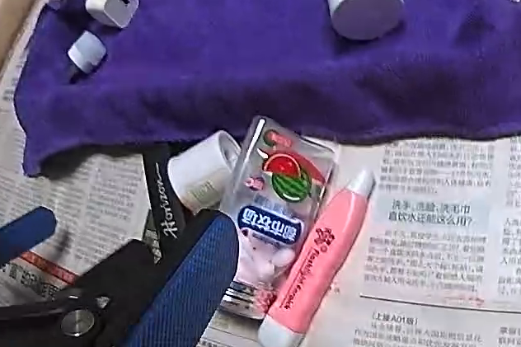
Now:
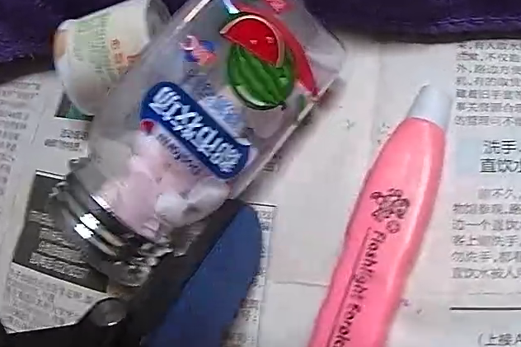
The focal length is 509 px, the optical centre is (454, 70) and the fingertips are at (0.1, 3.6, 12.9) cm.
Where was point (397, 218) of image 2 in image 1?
[326, 244]
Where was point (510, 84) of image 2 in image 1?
[415, 164]
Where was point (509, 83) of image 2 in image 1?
[414, 163]
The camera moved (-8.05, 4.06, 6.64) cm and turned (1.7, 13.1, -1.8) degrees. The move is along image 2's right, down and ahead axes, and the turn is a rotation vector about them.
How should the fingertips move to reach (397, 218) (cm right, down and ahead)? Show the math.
Match in image 1: (326, 244)
Lens distortion: large, but it has little effect on this depth
Without the rotation = (326, 244) rotated by (-1.7, -13.1, 1.8) degrees = (183, 272)
Shift in x = 183 − 397 = -214 px
Pixels from centre = 183 − 454 = -271 px
Depth = (focal length × move right − pixels from centre × move ahead) / shift = (509 × (-8.05) − (-271) × 6.64) / (-214) = (-4097.45 − (-1799.44)) / (-214) = -2298.01 / (-214) = 10.7 cm
Right of the camera = (x − centre x) × depth / focal length = (397 − 454) × 10.7 / 509 = -1.2 cm
Down from the camera = (y − centre y) × depth / focal length = (218 − 70) × 10.7 / 509 = 3.1 cm
From the fingertips = (right, down, depth) − fingertips = (-1.2, 3.1, 10.7) − (0.1, 3.6, 12.9) = (-1.3, -0.5, -2.2) cm
Between the fingers? yes
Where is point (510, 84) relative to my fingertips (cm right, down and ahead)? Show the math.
Match in image 1: (415, 164)
Lens distortion: small
Without the rotation = (415, 164) rotated by (-1.7, -13.1, 1.8) degrees = (290, 181)
Shift in x = 290 − 510 = -220 px
Pixels from centre = 290 − 454 = -164 px
Depth = (focal length × move right − pixels from centre × move ahead) / shift = (509 × (-8.05) − (-164) × 6.64) / (-220) = (-4097.45 − (-1088.96)) / (-220) = -3008.49 / (-220) = 13.7 cm
Right of the camera = (x − centre x) × depth / focal length = (510 − 454) × 13.7 / 509 = 1.5 cm
Down from the camera = (y − centre y) × depth / focal length = (84 − 70) × 13.7 / 509 = 0.4 cm
From the fingertips = (right, down, depth) − fingertips = (1.5, 0.4, 13.7) − (0.1, 3.6, 12.9) = (1.4, -3.2, 0.8) cm
Between the fingers? no
